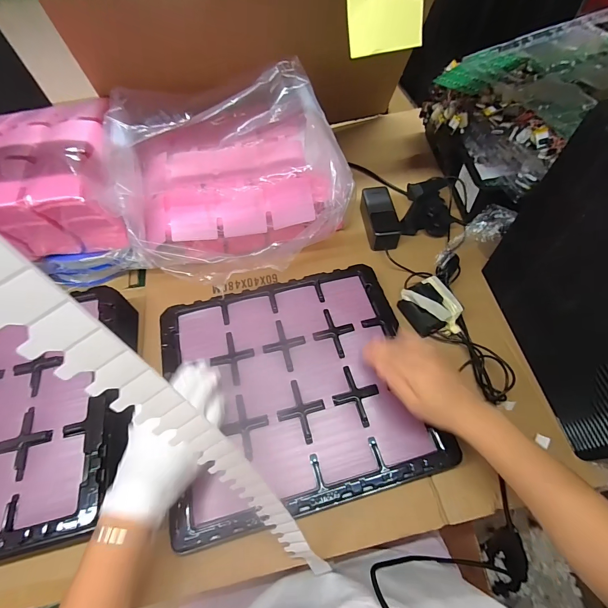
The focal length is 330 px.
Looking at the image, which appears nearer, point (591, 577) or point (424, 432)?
point (591, 577)

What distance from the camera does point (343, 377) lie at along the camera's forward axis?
1.596 ft

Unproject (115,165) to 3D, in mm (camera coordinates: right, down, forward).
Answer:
(-294, -216, 506)

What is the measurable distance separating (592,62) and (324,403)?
2.471 ft

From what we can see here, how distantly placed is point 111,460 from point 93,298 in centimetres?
25.3

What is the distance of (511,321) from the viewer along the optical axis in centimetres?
54.1

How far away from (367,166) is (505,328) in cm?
47.1

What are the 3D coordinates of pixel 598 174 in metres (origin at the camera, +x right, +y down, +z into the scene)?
(0.335, -0.148, 0.371)

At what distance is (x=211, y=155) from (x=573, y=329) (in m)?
0.628

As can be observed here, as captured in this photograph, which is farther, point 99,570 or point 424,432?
point 424,432

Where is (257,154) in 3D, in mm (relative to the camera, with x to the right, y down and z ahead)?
(-84, -269, 586)

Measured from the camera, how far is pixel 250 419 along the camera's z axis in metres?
0.454

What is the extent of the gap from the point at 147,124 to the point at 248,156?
0.173 m

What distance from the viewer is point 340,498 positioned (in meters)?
0.400

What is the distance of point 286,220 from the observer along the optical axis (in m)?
0.537

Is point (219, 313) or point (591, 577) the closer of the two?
point (591, 577)

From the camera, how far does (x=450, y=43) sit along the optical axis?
31.09 inches

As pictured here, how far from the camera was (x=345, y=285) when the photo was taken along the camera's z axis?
1.869ft

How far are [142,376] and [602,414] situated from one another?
20.51 inches

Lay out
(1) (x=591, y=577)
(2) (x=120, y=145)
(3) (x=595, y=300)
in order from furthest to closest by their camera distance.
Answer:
(2) (x=120, y=145) → (3) (x=595, y=300) → (1) (x=591, y=577)

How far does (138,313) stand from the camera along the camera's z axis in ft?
1.910

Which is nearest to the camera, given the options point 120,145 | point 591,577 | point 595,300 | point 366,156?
point 591,577

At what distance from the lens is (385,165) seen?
765 mm
